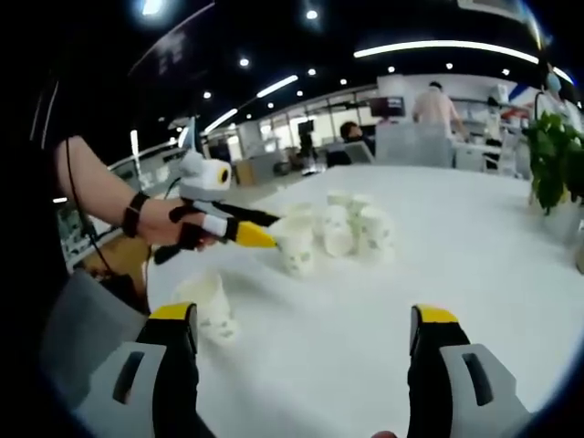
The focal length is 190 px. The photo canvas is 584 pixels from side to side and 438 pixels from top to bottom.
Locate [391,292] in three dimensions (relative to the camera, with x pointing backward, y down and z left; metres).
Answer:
(-0.236, 0.098, -0.126)

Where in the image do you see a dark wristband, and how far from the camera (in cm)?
[137, 212], 20.4 cm

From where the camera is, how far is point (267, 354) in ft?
0.613

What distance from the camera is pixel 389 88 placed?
3600 mm

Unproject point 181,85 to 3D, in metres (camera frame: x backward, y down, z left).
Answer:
(-2.654, -2.824, 2.481)

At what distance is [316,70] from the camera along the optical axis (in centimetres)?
326.8

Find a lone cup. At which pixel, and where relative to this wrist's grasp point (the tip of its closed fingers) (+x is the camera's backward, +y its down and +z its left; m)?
[206, 306], offset (-0.042, 0.032, 0.109)

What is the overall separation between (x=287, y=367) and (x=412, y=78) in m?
5.395

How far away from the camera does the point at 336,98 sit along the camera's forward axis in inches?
187.72

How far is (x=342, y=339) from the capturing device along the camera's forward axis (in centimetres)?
19.0

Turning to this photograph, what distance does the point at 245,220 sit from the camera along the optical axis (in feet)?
1.085

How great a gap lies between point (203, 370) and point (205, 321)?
0.077m

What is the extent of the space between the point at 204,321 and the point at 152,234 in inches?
6.26

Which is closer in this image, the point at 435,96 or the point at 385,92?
the point at 435,96

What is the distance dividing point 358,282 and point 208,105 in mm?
5521

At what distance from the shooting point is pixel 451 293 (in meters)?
0.196

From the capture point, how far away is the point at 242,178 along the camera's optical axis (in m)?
5.197

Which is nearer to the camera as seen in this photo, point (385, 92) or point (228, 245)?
point (228, 245)

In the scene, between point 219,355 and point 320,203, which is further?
point 320,203
